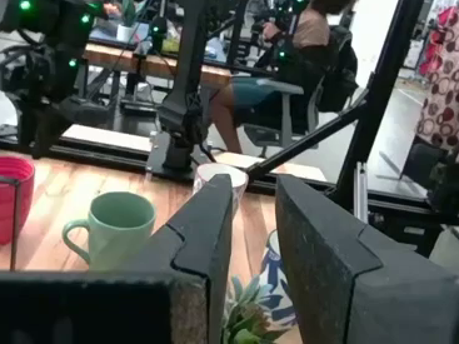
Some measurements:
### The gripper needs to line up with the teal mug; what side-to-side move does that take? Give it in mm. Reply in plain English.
Maybe 150 mm to the left.

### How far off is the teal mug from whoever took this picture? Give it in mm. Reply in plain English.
500 mm.

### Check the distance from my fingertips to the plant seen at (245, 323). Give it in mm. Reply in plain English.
About 336 mm straight-line.

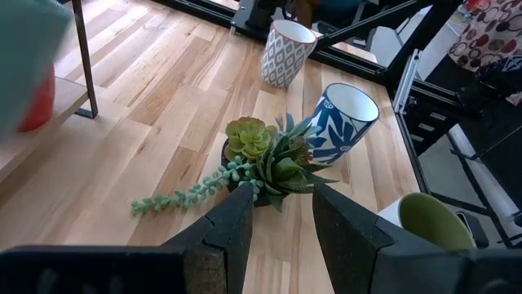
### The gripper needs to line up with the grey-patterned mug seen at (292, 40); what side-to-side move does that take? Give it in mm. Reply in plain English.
Maybe 39 mm to the right.

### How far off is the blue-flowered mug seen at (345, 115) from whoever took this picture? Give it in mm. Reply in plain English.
346 mm.

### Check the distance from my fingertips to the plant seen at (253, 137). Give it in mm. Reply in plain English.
About 202 mm straight-line.

